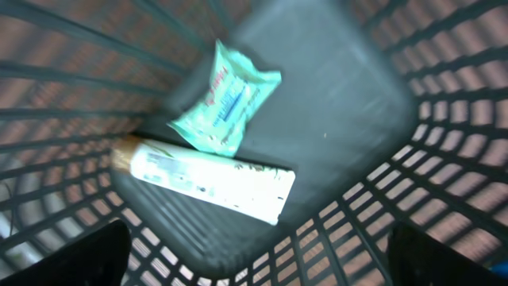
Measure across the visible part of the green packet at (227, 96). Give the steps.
Physical span ≈ 12.1 cm
Endpoints: (197, 149), (249, 60)
Span in pixels = √((249 − 197)² + (149 − 60)²) = 103 px
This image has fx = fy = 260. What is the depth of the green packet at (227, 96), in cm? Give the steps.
Distance from the camera = focal length × physical span ÷ span in pixels = 260 × 12.1 ÷ 103 = 30.5 cm
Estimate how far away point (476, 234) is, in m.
0.17
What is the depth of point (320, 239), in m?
0.28
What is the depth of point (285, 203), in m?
0.34
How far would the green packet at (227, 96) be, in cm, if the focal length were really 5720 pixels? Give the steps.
Distance from the camera = focal length × physical span ÷ span in pixels = 5720 × 12.1 ÷ 103 = 672.0 cm
